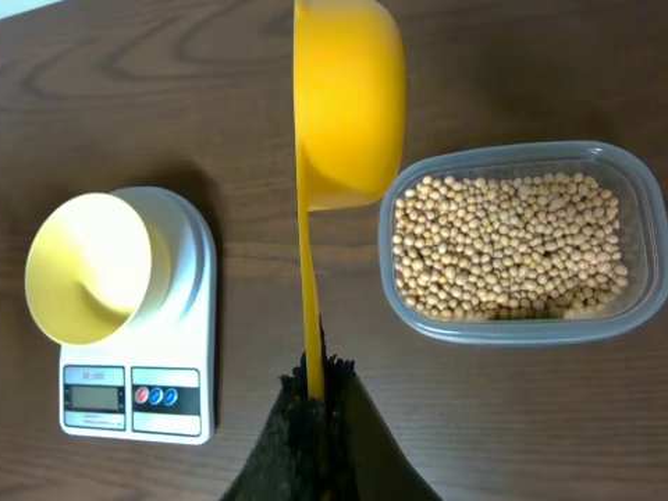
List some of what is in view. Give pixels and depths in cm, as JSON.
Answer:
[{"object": "tub", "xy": [523, 330], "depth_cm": 27.1}, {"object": "scoop", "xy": [347, 96], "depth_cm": 11.2}, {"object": "beans", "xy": [511, 244], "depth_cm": 29.7}]

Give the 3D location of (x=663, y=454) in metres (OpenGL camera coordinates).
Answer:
(0.212, -0.132, -0.302)

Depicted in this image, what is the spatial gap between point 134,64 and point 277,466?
50.8 cm

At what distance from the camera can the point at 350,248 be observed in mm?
376

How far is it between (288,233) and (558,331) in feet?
0.718

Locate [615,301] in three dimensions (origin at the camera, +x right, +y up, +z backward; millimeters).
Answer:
(169, -31, -280)

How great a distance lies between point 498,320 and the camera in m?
0.288

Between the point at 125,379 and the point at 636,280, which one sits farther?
the point at 125,379

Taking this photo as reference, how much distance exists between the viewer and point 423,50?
1.287 ft

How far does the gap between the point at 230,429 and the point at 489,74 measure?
36.3cm

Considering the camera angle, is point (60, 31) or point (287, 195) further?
point (60, 31)

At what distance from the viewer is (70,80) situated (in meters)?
0.487

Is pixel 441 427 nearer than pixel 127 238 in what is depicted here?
Yes

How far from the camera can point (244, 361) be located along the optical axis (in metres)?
0.380

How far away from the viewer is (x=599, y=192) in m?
0.296

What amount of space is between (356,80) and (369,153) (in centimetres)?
1.8

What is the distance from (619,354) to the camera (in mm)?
318

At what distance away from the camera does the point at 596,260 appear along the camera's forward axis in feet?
0.961
